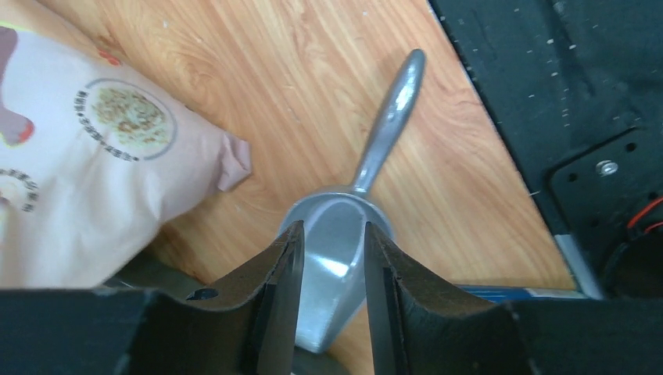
Report the depth value at point x=489, y=61. (in centimeters) Answer in JSON.
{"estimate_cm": 22.8}

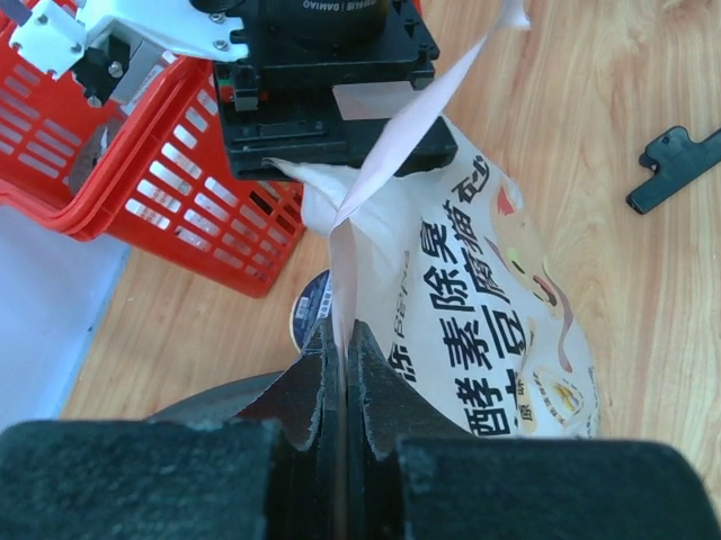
Report the depth value at point x=85, y=174. (in centimeters) Answer in JSON.
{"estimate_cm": 51.4}

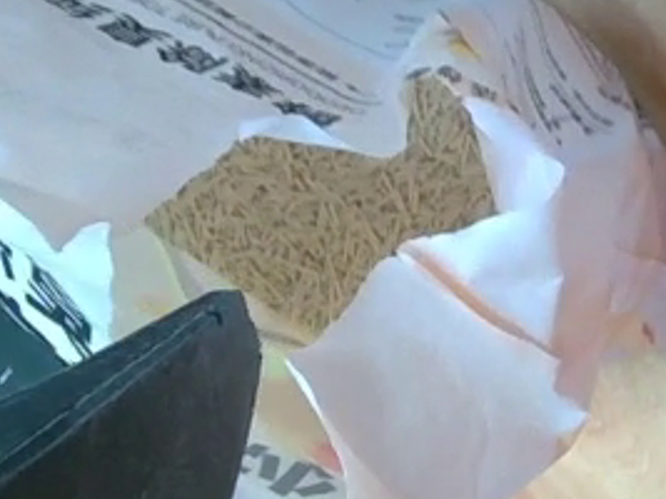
Report the depth value at point x=462, y=445. (in centimeters) Answer in JSON.
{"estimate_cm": 20.3}

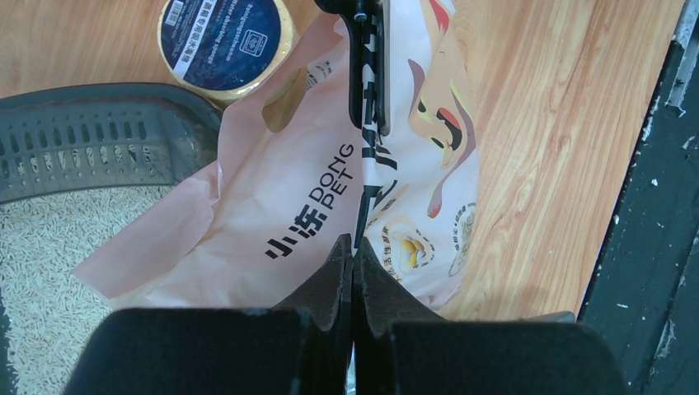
Report the depth value at point x=61, y=299. (in centimeters) Answer in JSON.
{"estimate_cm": 30.5}

